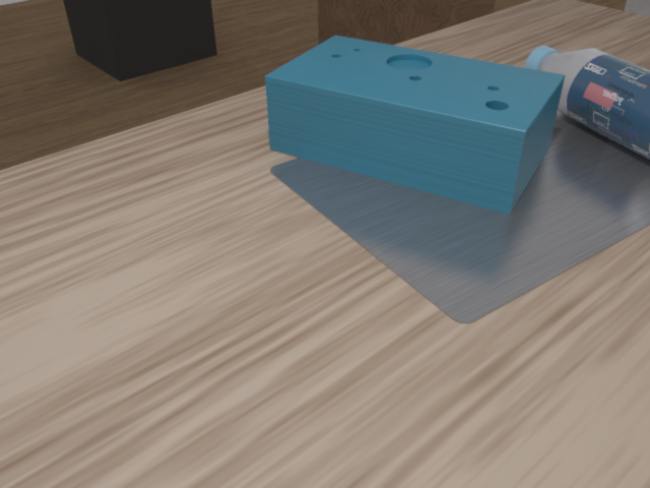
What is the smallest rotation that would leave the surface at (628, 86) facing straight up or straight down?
41 degrees
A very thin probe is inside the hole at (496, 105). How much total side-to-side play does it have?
15 millimetres
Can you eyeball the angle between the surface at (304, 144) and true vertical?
0 degrees
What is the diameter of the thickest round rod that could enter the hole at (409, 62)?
34 millimetres
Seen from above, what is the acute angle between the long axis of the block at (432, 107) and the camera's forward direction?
60 degrees
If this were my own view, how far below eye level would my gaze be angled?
36 degrees
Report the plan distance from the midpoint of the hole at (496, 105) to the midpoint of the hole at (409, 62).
92 millimetres
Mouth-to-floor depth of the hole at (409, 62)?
4 millimetres
